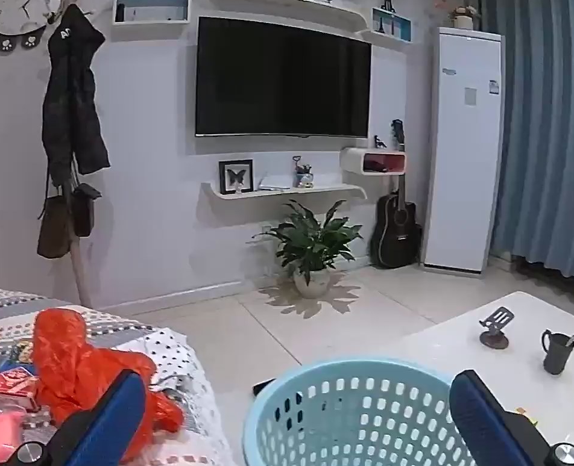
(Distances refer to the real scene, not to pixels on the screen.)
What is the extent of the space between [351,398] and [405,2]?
271.3 cm

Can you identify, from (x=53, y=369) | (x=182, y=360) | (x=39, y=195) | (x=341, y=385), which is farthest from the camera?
(x=39, y=195)

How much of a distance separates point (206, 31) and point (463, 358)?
1.78m

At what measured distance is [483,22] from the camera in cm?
230.6

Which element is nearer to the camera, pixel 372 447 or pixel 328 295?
pixel 372 447

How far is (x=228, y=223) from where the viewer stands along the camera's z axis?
2.02 metres

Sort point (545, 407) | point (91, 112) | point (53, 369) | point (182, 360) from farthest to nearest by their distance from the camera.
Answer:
point (91, 112) > point (545, 407) > point (182, 360) > point (53, 369)

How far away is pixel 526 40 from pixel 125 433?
3.07 m

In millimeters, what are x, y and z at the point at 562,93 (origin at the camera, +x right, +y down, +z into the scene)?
(1859, -1032, 1898)

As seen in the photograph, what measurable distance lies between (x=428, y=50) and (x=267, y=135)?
4.919 ft

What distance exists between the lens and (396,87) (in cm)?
236.6

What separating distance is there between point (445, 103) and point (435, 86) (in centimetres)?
16.9

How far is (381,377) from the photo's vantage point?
44.9 cm

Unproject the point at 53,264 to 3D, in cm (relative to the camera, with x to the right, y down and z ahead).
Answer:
(-117.4, 12.4, 159.6)

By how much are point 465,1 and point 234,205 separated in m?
2.61

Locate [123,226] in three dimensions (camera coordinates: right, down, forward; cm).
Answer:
(-82.5, -4.7, 175.0)

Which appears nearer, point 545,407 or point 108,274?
point 545,407

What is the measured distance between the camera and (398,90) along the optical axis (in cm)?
237.6

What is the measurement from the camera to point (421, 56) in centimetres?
240.8

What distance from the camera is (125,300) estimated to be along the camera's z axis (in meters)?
1.84

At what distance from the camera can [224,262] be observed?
2062mm

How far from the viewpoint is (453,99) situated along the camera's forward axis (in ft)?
7.14

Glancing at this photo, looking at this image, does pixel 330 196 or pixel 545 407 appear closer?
pixel 545 407
